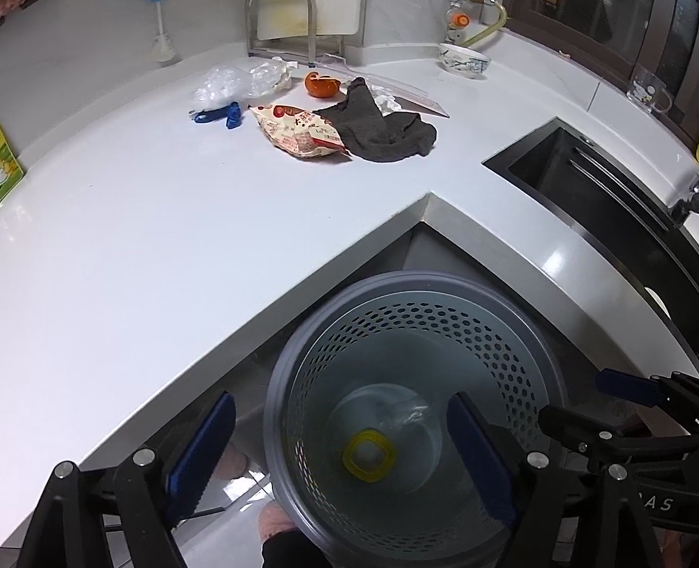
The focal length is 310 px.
The dark cloth near (383, 128) appears at a camera distance of 11 inches.
The z-distance from the camera to the white tabletop near (138, 215) is 9 inches.
From the viewpoint of this photo, the yellow-rimmed lid near (368, 453) is 16 inches away.
The extra depth of the orange peel near (322, 83) over the red snack wrapper near (302, 132) is 4 inches.
The actual distance between the white tabletop near (138, 215) and pixel (472, 431) is close to 11 inches.
The distance separating the grey perforated waste basket near (540, 378) and the orange peel near (322, 83) is roughly 17 inches.
Measured point to point, the red snack wrapper near (302, 132) and the dark cloth near (383, 128) are 3 inches apart.
